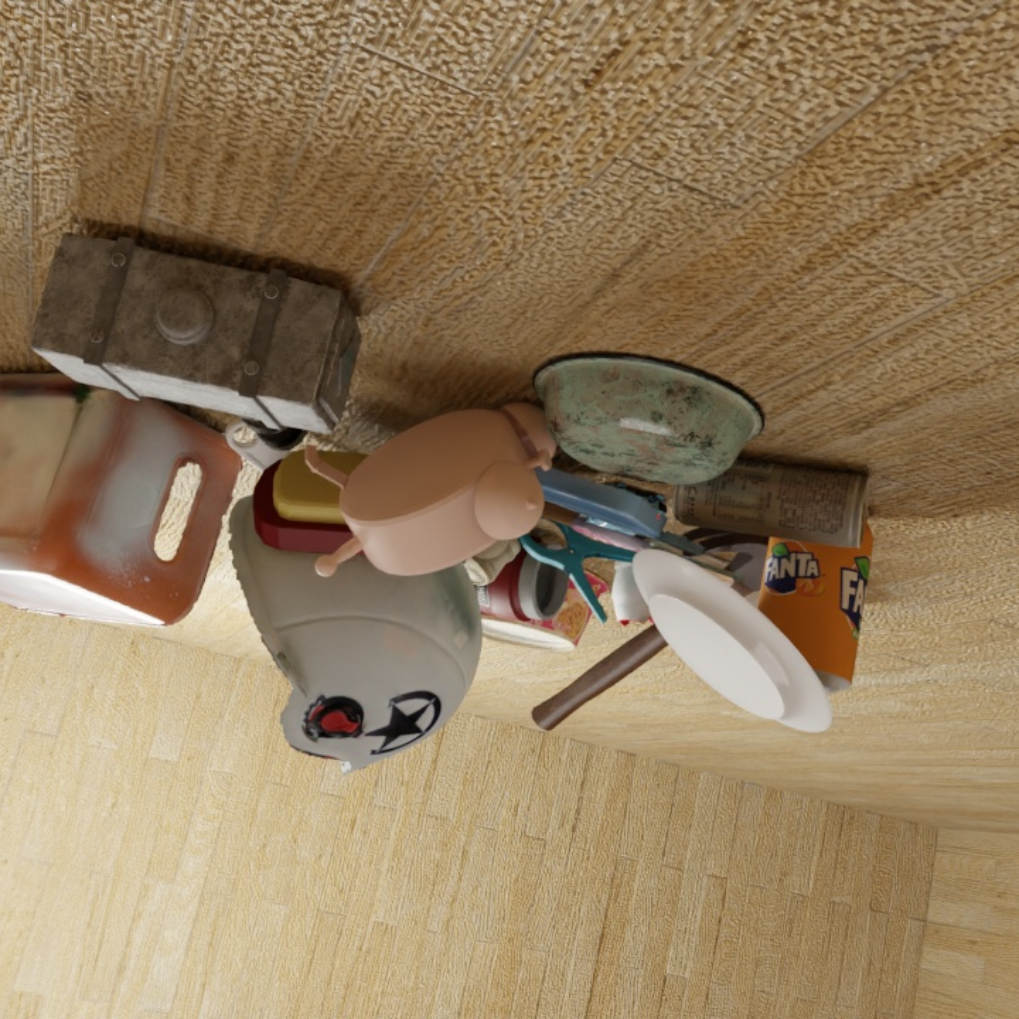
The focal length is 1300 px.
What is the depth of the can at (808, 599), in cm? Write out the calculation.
Edge pixels: (863, 527), (837, 690)
Real size across the line of sight ≈ 12.6 cm
Size in the image = √((863 − 837)² + (690 − 527)²) = 165 px
Depth = focal length × real size ÷ size in the image = 1300 × 12.6 ÷ 165 = 99.3 cm
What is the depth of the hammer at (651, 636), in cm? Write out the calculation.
Edge pixels: (532, 710), (763, 550)
Real size across the line of sight ≈ 25.4 cm
Size in the image = √((763 − 532)² + (710 − 550)²) = 281 px
Depth = focal length × real size ÷ size in the image = 1300 × 25.4 ÷ 281 = 117.5 cm
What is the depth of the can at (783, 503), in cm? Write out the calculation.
Edge pixels: (675, 487), (865, 510)
Real size across the line of sight ≈ 13.7 cm
Size in the image = √((865 − 675)² + (510 − 487)²) = 191 px
Depth = focal length × real size ÷ size in the image = 1300 × 13.7 ÷ 191 = 93.2 cm
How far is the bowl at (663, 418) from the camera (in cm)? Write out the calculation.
Edge pixels: (533, 384), (763, 426)
Real size across the line of sight ≈ 15.6 cm
Size in the image = √((763 − 533)² + (426 − 384)²) = 234 px
Depth = focal length × real size ÷ size in the image = 1300 × 15.6 ÷ 234 = 86.7 cm
